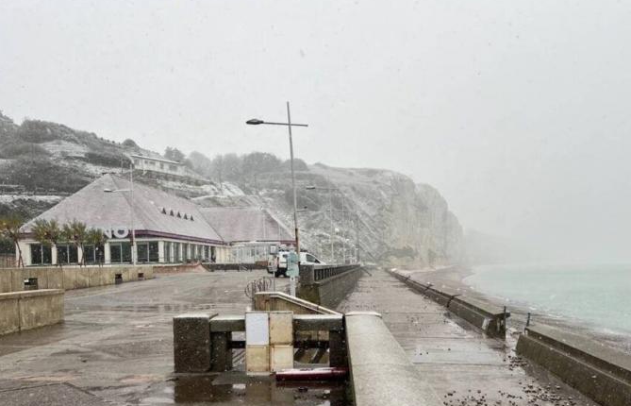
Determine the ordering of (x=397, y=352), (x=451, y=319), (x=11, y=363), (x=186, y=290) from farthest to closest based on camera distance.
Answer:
(x=186, y=290)
(x=451, y=319)
(x=11, y=363)
(x=397, y=352)

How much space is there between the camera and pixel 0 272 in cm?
2261

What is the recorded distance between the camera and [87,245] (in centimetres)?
6329

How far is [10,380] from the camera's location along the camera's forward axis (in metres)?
7.71

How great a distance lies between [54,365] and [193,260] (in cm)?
6997

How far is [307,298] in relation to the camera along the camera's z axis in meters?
22.9

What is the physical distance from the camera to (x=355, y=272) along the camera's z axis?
61071 mm

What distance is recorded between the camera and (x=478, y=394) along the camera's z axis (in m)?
8.18

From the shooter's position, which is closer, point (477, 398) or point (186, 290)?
point (477, 398)

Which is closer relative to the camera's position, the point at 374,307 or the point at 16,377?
the point at 16,377

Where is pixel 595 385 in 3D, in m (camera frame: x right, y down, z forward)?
(4.07, 2.65, 7.66)

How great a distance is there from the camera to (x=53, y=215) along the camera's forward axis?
6884 centimetres

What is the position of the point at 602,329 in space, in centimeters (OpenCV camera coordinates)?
(1666, 738, 3068)

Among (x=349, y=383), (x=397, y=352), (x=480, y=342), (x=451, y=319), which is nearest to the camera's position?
(x=397, y=352)

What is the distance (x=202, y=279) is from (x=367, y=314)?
3554 cm

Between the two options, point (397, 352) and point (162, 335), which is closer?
point (397, 352)

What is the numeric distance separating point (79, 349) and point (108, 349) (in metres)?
0.59

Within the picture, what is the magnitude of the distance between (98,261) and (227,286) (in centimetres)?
3882

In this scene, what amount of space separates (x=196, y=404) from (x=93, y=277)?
31827mm

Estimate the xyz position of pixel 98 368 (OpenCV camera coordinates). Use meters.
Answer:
(-3.53, 2.69, 8.54)

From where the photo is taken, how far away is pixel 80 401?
6551 millimetres

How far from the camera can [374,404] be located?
3.77 m

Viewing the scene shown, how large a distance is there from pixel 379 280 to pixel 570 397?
49.4 m
